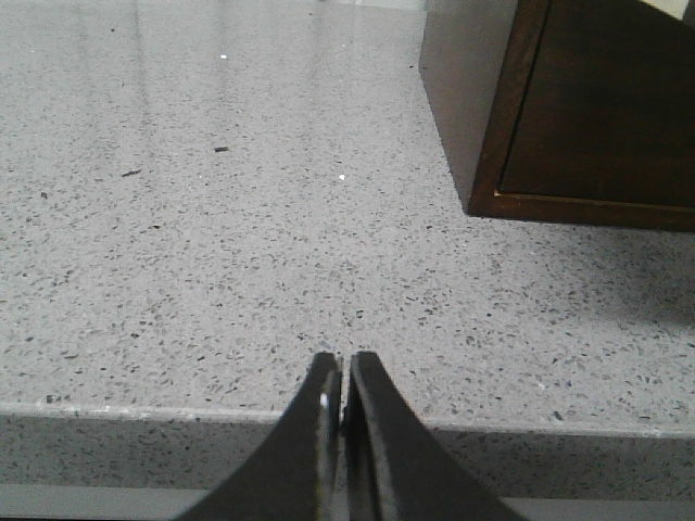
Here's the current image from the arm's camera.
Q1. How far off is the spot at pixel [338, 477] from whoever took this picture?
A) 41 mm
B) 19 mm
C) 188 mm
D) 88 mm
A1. D

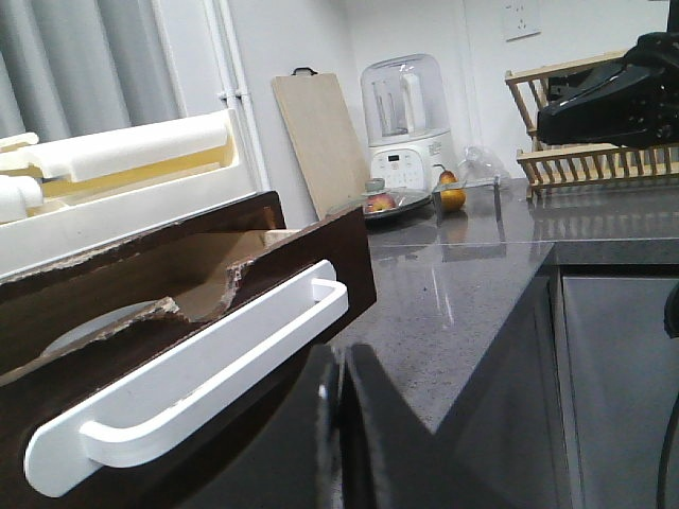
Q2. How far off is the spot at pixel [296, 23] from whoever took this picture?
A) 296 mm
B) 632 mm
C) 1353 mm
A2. C

